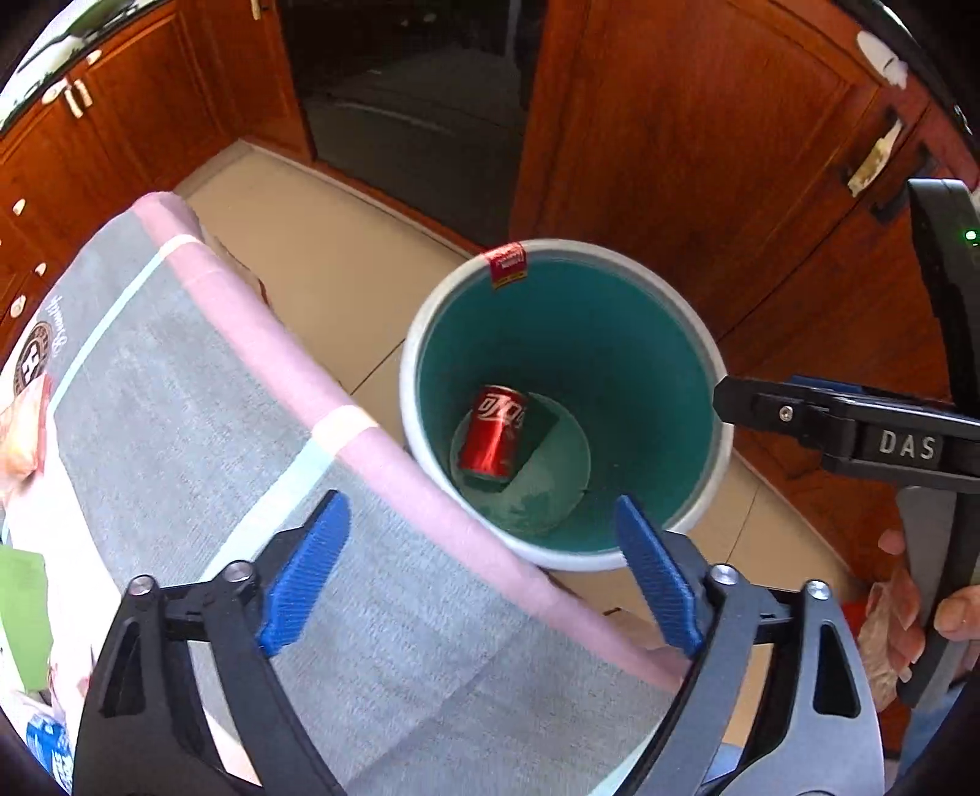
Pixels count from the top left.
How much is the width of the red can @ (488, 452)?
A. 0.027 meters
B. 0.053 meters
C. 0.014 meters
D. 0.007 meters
B. 0.053 meters
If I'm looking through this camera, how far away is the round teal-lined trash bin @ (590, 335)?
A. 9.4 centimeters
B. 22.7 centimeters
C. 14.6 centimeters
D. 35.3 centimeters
D. 35.3 centimeters
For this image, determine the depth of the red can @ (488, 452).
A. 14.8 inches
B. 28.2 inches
A. 14.8 inches
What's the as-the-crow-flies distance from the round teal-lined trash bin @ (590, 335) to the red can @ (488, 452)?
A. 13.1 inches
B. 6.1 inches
B. 6.1 inches
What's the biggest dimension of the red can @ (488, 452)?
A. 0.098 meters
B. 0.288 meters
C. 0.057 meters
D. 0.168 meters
A. 0.098 meters
